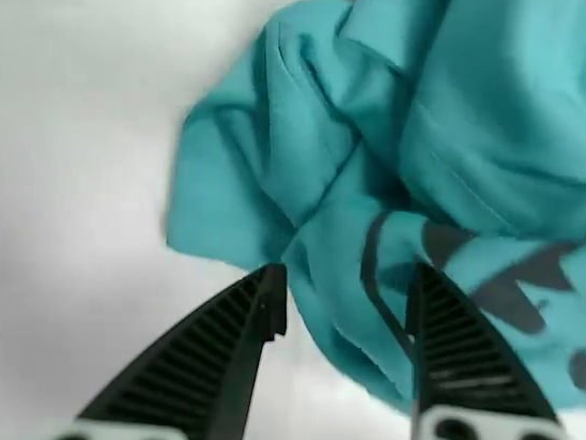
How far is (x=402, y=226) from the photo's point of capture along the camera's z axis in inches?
5.48

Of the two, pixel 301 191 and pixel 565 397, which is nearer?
pixel 565 397

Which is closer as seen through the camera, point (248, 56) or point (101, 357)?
point (248, 56)

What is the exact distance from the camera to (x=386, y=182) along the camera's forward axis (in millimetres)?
162

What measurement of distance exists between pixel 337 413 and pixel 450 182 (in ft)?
0.381

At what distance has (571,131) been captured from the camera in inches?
4.75

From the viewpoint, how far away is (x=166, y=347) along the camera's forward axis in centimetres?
9.7

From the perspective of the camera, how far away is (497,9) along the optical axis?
0.401 feet

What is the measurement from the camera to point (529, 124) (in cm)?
12.4

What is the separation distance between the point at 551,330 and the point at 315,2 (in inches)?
4.61

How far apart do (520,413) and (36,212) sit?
17.6cm

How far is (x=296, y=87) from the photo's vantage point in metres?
0.151

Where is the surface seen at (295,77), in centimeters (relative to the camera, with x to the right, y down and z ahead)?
(0.1, -4.4, 15.0)

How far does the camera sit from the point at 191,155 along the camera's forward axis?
0.571ft

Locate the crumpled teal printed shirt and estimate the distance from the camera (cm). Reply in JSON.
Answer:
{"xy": [449, 147], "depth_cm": 13.6}

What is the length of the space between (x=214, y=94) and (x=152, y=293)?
0.083 m

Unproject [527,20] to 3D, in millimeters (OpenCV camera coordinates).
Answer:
(59, -50, 119)

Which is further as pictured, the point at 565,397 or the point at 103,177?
the point at 103,177
